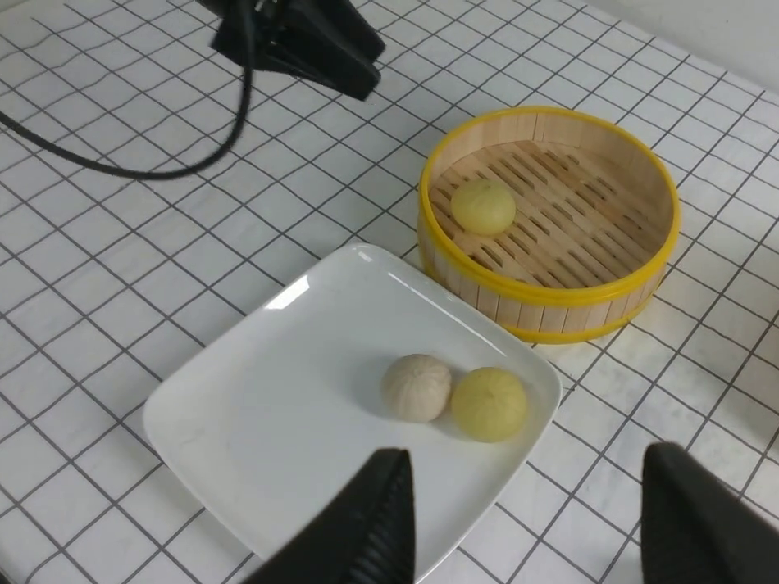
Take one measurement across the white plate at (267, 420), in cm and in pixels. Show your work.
Physical size ≈ 24.1 cm
Edge pixels: (243, 541), (453, 296)
Size in pixels = √((453 − 243)² + (541 − 296)²) = 323 px
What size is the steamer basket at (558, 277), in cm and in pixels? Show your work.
Physical size ≈ 22.6 cm
Edge pixels: (439, 145), (654, 290)
Size in pixels = √((654 − 439)² + (290 − 145)²) = 259 px
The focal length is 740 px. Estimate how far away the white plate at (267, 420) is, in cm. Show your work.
Distance = focal length × physical size / size in pixels = 740 × 24.1 / 323 = 55.2 cm
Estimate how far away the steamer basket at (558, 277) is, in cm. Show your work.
Distance = focal length × physical size / size in pixels = 740 × 22.6 / 259 = 64.6 cm
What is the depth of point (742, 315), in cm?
64.8
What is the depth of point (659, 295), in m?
0.655
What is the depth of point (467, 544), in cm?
50.9
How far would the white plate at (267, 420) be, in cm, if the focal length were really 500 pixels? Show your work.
Distance = focal length × physical size / size in pixels = 500 × 24.1 / 323 = 37.3 cm
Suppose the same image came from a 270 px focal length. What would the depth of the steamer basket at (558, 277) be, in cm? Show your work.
Distance = focal length × physical size / size in pixels = 270 × 22.6 / 259 = 23.6 cm
